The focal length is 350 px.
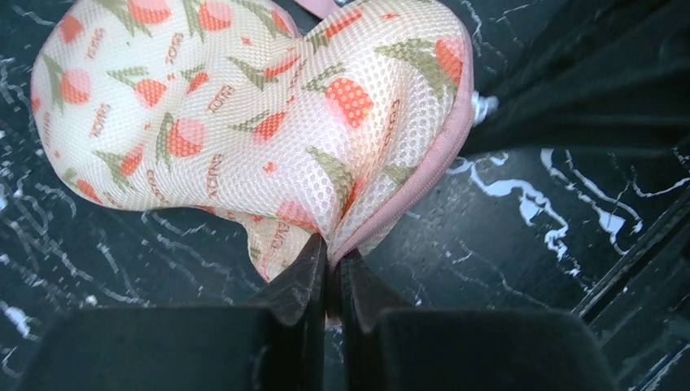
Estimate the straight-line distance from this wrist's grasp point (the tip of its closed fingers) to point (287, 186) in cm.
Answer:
3.3

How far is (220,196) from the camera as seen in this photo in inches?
6.21

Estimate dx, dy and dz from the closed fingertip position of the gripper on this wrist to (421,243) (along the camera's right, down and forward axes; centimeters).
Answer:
(6.6, 1.5, 12.2)

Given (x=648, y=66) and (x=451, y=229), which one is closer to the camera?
(x=648, y=66)

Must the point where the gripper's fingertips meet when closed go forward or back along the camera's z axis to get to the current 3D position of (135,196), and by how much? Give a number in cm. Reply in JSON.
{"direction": "forward", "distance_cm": 6.7}

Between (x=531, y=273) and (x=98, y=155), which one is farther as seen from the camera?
(x=531, y=273)

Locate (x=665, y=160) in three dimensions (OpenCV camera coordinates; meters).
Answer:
(0.241, -0.029, 0.256)

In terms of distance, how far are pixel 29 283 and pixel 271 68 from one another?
0.28 metres

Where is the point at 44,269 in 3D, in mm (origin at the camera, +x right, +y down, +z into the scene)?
(-246, 59, 290)

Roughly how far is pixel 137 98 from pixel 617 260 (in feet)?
1.18

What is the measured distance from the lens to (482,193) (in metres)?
0.27

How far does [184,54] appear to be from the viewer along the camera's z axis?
0.23 metres

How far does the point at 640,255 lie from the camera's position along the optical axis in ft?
0.86

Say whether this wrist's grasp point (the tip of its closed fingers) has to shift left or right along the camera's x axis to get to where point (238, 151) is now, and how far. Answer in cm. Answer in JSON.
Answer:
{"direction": "left", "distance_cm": 4.2}

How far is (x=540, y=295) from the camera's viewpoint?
0.27m

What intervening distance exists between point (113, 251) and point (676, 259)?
0.44m

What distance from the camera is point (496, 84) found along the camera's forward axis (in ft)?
0.43

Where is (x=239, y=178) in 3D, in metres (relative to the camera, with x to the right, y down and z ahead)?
(-0.042, -0.008, 0.148)

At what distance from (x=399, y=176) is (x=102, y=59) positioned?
0.22 meters

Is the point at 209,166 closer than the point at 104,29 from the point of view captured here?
Yes

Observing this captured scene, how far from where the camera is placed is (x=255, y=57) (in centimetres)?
21.5

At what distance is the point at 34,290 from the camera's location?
29.2 centimetres

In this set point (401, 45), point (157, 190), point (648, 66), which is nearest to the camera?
point (648, 66)

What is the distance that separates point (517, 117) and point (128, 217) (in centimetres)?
28.6

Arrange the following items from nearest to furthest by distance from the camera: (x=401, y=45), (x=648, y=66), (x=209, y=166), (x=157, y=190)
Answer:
1. (x=648, y=66)
2. (x=401, y=45)
3. (x=209, y=166)
4. (x=157, y=190)

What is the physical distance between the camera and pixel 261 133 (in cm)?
15.2

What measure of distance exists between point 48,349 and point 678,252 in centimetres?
36.6
